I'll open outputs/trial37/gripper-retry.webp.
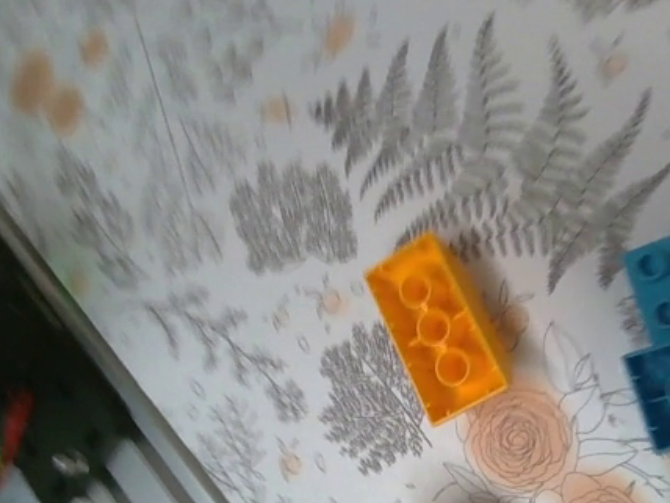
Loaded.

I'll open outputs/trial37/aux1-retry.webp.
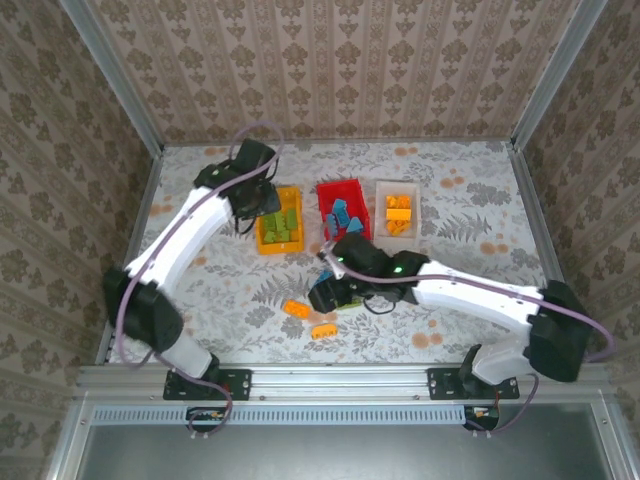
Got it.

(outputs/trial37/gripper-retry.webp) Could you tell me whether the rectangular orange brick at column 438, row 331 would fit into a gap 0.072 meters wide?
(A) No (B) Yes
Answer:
B
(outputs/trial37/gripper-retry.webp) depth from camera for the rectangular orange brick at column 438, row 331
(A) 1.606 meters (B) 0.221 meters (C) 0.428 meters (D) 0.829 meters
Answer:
B
